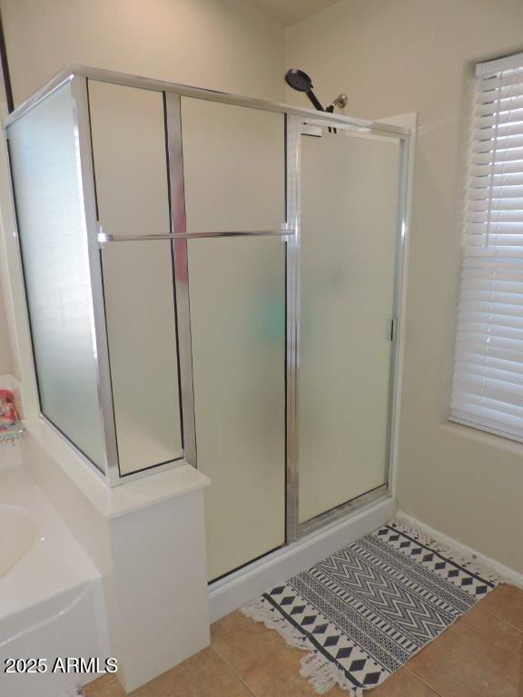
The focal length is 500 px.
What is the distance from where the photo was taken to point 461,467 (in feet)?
7.09

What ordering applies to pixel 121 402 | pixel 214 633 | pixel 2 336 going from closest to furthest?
pixel 121 402 < pixel 214 633 < pixel 2 336

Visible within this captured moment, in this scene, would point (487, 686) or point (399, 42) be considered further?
point (399, 42)

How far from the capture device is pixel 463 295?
82.8 inches

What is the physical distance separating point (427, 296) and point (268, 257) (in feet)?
2.70

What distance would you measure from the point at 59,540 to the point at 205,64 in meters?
2.09

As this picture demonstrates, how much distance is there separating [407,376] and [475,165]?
936mm

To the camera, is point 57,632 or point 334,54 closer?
point 57,632

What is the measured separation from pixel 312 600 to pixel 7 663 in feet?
3.49

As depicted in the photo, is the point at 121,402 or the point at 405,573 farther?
the point at 405,573

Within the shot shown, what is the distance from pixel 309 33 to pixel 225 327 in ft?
5.59

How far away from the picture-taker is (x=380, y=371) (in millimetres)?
2301

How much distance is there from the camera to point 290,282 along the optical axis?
1.83m

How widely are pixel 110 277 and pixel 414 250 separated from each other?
1.38 meters

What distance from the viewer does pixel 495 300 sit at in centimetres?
200

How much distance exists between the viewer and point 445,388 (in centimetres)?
221

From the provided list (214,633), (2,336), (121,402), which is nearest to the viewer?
(121,402)

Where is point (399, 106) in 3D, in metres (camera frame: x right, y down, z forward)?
(0.59, -1.04, 2.13)

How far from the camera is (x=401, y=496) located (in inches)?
96.0

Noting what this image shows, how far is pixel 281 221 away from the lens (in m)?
1.76

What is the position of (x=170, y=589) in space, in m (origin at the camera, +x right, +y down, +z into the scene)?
(-0.29, 0.77, 1.58)

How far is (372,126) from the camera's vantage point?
1984 millimetres

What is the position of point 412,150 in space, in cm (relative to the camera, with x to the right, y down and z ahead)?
(64, -84, 212)
